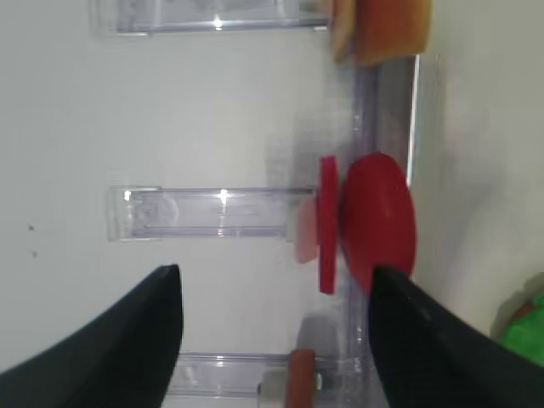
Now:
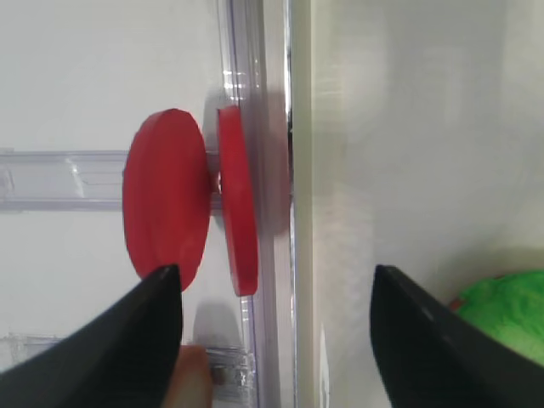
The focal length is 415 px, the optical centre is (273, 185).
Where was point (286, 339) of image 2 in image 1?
hidden
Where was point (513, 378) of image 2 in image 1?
on the gripper
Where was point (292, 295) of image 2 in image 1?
hidden
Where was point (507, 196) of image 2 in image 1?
out of view
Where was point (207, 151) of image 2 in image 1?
hidden
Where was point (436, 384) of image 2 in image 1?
on the gripper
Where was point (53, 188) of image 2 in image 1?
[189, 221]
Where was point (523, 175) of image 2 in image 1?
out of view
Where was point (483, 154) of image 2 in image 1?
out of view
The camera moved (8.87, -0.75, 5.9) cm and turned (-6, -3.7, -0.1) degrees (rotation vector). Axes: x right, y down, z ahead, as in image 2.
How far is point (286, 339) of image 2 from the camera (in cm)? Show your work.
In image 1: hidden, so can't triangulate
Estimated depth ≈ 25.2 cm
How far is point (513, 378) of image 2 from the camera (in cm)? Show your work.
In image 1: it moves with the camera, so can't triangulate
Estimated depth ≈ 6.5 cm
